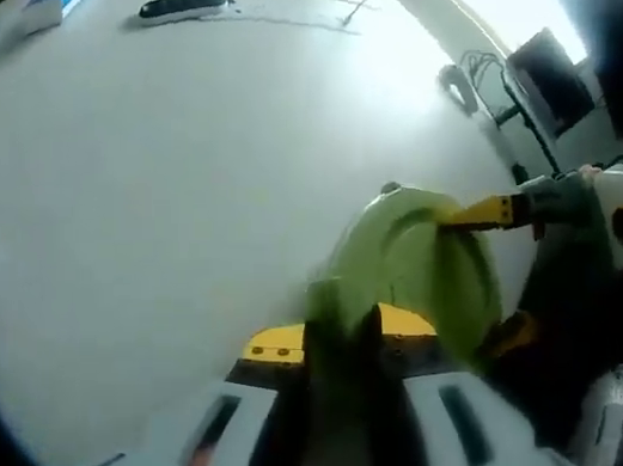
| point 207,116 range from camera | 0.18 m |
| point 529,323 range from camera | 0.12 m |
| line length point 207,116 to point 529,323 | 0.30 m |
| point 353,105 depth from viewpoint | 0.26 m |
